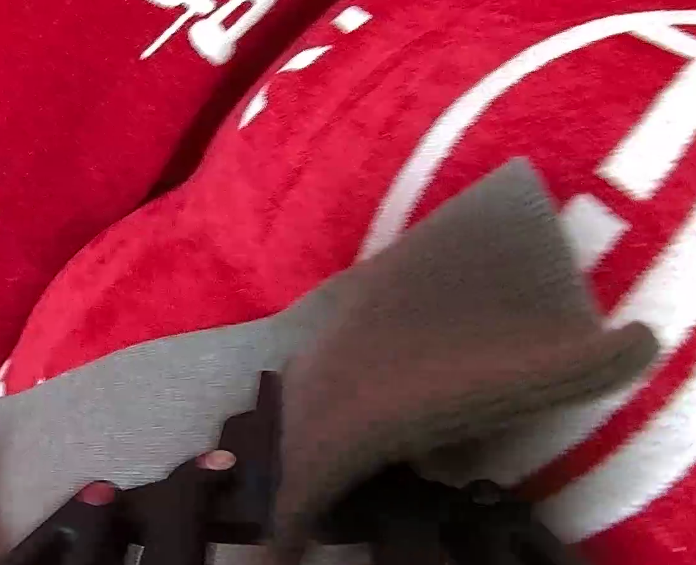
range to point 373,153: 0.147 m.
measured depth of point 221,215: 0.212 m.
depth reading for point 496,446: 0.082 m.
